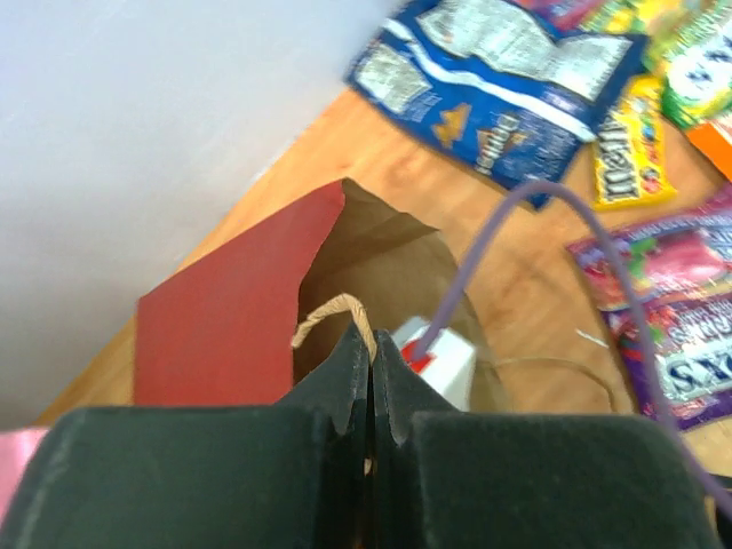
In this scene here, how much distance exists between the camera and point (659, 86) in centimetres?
39.7

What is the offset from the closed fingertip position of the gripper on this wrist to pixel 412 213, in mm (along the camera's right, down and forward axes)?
(42, -87, 322)

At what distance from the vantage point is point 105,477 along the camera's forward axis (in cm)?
3.1

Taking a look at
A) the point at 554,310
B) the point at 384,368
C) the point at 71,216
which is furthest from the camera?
the point at 71,216

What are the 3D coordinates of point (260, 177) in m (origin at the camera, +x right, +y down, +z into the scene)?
(-0.144, -0.128, 0.569)

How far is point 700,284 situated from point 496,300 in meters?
0.15

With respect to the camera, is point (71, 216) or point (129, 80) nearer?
point (129, 80)

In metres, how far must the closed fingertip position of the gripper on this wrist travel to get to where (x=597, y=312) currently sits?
0.30

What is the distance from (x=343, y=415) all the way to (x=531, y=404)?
1.105ft

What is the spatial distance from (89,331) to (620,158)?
0.61 m

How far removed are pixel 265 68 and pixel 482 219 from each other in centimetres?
28.5

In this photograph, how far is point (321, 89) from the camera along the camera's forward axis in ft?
1.80

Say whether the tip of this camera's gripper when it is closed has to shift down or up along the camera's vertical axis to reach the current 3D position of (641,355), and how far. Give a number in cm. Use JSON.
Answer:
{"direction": "down", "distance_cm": 3.9}

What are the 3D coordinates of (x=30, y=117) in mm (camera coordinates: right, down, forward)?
(-291, -137, 375)

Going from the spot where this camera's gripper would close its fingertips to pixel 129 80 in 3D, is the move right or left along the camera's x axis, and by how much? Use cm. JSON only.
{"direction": "left", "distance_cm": 22.3}

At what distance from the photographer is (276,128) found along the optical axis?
540 millimetres

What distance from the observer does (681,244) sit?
341 millimetres

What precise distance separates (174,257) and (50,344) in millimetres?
171

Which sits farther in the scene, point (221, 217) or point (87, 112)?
point (221, 217)

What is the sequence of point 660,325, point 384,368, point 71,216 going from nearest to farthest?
1. point 384,368
2. point 660,325
3. point 71,216

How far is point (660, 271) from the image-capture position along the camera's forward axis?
34.0 cm

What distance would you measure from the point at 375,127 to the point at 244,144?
0.16m

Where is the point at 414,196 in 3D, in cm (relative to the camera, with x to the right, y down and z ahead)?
(4.4, -8.8, 47.8)

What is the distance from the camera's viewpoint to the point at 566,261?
1.305 feet

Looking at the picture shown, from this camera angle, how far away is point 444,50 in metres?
0.49

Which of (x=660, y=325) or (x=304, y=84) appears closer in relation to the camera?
(x=660, y=325)

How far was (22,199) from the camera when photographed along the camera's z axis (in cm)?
40.9
